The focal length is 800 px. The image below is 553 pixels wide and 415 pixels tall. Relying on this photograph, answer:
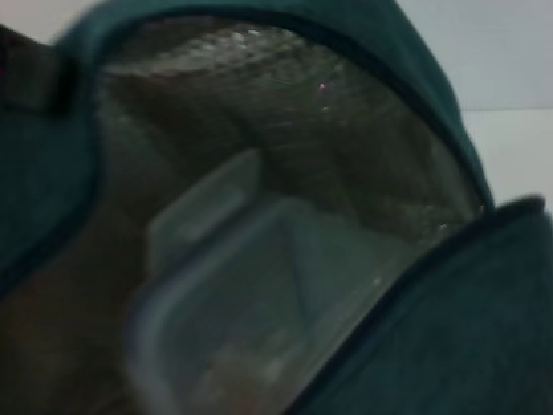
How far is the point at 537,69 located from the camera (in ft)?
1.648

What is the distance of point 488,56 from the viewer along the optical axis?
527 millimetres

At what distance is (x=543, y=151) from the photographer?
472 mm

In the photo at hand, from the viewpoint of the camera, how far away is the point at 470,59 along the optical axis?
1.773 ft

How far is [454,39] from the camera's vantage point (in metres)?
0.541

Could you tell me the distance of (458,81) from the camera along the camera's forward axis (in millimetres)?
561

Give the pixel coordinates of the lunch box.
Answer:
(253, 320)
